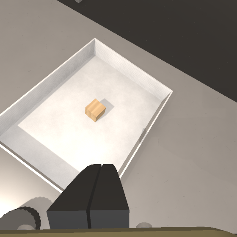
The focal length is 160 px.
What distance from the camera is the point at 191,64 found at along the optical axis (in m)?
1.448

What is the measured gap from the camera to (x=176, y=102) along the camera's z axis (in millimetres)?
363

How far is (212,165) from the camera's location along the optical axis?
0.319 meters

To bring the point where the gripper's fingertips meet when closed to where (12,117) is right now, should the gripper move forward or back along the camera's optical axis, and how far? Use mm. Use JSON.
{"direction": "forward", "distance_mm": 157}

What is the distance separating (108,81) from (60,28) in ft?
0.610

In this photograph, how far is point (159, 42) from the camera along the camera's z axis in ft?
4.837

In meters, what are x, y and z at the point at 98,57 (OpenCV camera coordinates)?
(-0.047, -0.142, 0.362)

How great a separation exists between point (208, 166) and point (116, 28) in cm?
145.0

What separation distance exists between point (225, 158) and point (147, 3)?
1.895 meters

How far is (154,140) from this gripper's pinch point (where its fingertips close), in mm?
233

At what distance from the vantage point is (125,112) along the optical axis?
32.0 cm

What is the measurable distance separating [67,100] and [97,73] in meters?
0.092

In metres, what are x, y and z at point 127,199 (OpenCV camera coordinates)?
(0.016, 0.136, 0.260)

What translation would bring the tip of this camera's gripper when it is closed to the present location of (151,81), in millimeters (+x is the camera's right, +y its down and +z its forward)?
(78, -109, 230)

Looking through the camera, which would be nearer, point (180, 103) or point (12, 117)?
point (12, 117)

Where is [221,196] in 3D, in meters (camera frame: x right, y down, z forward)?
(0.196, 0.149, 0.297)

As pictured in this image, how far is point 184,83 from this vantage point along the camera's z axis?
39.2 cm

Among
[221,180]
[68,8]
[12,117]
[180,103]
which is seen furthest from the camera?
[68,8]

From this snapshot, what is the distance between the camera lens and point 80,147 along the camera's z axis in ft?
0.899

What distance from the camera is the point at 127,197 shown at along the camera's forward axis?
26.1 centimetres

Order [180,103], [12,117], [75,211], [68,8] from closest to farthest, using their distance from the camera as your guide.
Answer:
[75,211]
[12,117]
[180,103]
[68,8]

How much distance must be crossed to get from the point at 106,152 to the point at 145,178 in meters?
0.085

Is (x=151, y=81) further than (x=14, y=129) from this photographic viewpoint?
Yes

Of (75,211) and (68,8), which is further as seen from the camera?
(68,8)

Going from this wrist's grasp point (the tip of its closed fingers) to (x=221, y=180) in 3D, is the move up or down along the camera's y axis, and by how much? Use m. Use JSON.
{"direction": "down", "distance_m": 0.092}

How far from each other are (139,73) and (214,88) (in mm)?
1352

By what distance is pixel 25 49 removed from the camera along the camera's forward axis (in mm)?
331
